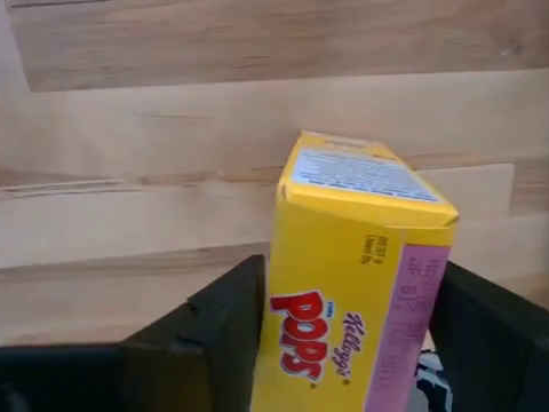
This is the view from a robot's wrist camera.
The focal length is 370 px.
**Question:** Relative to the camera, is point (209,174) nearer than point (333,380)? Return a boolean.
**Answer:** false

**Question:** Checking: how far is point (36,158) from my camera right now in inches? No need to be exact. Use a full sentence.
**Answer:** The z-distance from the camera to point (36,158) is 8 inches.

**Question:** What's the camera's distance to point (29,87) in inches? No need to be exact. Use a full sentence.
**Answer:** By my estimate, point (29,87) is 7 inches from the camera.

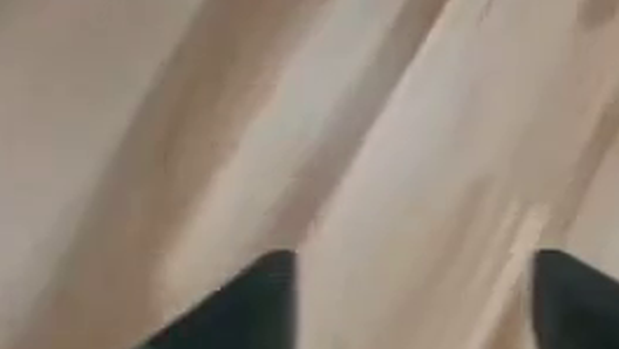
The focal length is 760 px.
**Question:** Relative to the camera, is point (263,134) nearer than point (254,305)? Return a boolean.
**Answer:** false

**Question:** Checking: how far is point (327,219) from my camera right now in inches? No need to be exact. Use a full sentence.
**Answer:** The z-distance from the camera to point (327,219) is 13 inches.

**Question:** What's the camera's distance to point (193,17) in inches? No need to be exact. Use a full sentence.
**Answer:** By my estimate, point (193,17) is 13 inches from the camera.

